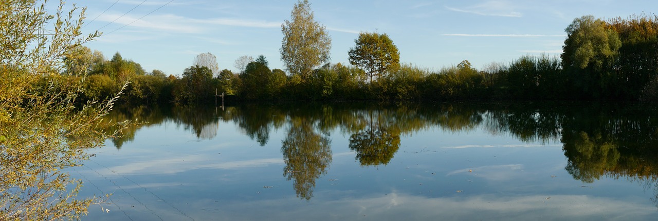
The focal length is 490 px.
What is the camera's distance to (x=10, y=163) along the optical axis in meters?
4.52

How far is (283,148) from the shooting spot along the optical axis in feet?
41.1

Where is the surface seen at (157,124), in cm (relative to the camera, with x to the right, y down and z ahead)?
(-765, 62, 2200)

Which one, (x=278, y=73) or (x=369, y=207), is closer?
(x=369, y=207)

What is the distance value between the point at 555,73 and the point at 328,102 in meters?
18.8

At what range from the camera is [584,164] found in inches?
360

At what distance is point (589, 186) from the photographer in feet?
24.1

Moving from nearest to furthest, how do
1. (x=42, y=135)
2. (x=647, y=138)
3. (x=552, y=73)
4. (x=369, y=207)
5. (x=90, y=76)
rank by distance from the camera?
(x=42, y=135), (x=369, y=207), (x=647, y=138), (x=552, y=73), (x=90, y=76)

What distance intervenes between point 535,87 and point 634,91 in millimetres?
7597

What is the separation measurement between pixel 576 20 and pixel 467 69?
9.09m

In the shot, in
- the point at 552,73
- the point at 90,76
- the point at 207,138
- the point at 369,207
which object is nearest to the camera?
the point at 369,207

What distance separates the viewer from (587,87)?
1339 inches

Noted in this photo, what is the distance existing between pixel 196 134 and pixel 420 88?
30.1 m

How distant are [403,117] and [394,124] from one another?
3819 mm

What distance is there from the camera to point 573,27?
36.2m

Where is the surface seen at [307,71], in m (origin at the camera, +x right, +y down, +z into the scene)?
(-2.09, -3.74, 47.22)

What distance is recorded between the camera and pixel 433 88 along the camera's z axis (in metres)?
43.2

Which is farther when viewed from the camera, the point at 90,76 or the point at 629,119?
the point at 90,76

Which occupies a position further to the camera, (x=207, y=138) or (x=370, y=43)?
(x=370, y=43)

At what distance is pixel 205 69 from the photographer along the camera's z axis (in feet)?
174

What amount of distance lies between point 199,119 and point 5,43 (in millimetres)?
20844

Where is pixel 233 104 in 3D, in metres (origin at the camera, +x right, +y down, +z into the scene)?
(-8.80, -0.52, 45.50)

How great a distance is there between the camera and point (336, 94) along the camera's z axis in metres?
48.3
